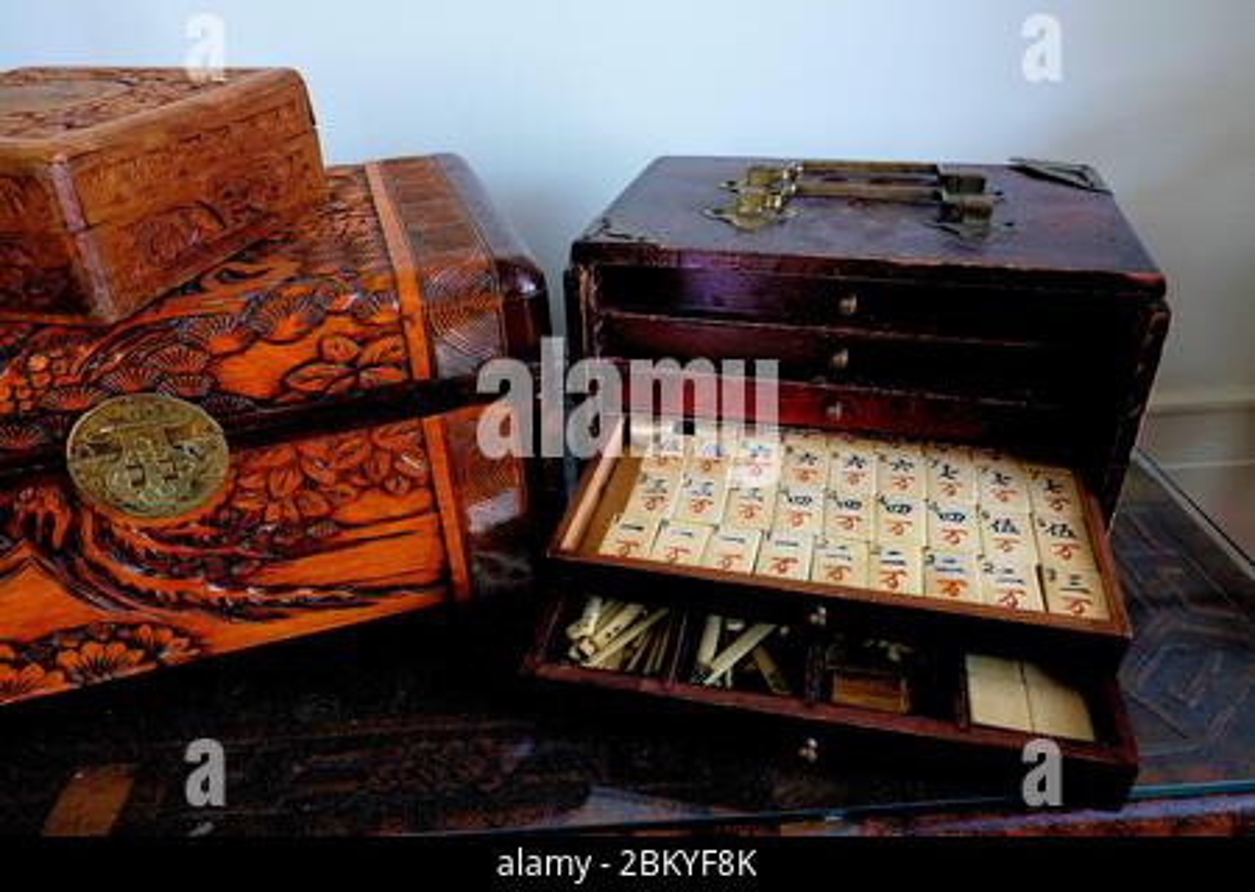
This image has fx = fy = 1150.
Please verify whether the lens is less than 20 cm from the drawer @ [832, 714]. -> no
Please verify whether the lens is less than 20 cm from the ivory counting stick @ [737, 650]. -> no
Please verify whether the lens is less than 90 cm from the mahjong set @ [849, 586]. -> yes
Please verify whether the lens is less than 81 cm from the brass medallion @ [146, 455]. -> yes
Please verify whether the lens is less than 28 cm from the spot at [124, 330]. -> no
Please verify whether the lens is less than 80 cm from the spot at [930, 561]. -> yes
